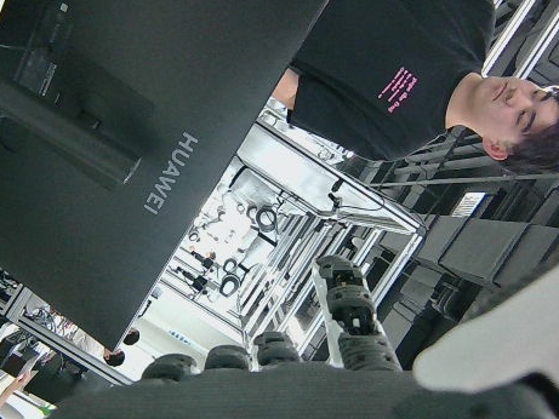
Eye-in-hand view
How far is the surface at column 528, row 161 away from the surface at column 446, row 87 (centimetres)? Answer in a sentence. The surface at column 528, row 161 and the surface at column 446, row 87 are 26.8 cm apart.
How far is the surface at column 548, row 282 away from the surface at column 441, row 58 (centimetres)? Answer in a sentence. The surface at column 548, row 282 and the surface at column 441, row 58 are 132.5 cm apart.
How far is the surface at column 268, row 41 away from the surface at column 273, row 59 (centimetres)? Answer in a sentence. The surface at column 268, row 41 and the surface at column 273, row 59 are 1.8 cm apart.
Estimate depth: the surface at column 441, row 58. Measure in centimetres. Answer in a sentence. In this image, the depth of the surface at column 441, row 58 is roughly 131.9 cm.
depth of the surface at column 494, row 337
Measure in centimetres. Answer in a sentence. The surface at column 494, row 337 is at a depth of 8.0 cm.
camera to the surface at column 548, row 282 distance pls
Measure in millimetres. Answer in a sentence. From where the picture was taken, the surface at column 548, row 282 is about 84 mm away.
